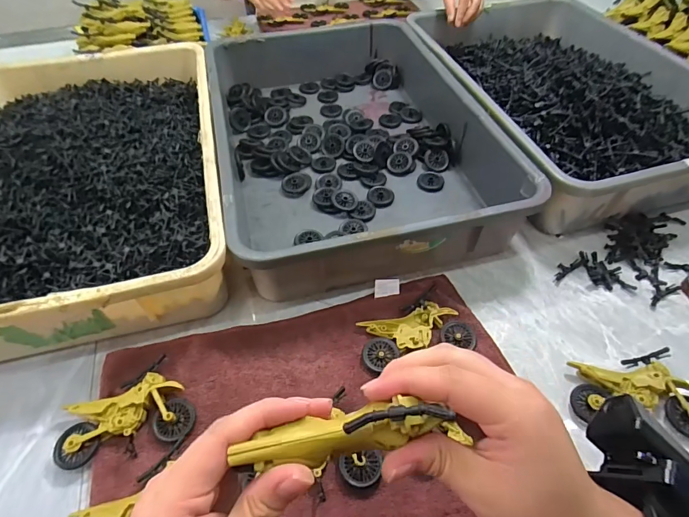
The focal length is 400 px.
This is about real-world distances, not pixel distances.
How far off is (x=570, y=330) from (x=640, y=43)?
557mm

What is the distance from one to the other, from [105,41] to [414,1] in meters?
0.71

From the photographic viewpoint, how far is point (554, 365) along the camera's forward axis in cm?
42.1

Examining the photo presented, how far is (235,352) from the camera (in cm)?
41.9

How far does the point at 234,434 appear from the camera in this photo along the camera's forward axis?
0.18 metres

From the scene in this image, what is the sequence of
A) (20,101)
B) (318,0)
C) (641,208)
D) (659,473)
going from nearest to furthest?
1. (659,473)
2. (641,208)
3. (20,101)
4. (318,0)

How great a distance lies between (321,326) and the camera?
0.44m

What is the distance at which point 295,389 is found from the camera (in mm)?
399

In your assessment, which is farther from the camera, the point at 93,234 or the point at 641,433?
the point at 93,234

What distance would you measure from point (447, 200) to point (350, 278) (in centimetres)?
20.2

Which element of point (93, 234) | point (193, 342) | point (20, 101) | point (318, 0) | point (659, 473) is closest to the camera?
point (659, 473)

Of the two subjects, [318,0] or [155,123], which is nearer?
[155,123]

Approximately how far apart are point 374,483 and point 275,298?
0.718 ft

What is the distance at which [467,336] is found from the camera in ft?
1.38

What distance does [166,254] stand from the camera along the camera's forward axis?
1.506 ft

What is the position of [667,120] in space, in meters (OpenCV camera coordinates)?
(0.449, -0.192, 0.560)

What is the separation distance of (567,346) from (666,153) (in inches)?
12.76

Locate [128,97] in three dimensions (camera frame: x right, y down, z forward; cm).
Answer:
(-35.7, -26.6, 66.6)

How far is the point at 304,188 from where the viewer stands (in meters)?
0.58

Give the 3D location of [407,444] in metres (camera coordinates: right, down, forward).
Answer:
(0.030, 0.089, 0.193)

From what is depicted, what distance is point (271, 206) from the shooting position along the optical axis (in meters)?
0.57

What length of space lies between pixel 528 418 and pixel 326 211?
0.42 metres

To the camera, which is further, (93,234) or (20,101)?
(20,101)
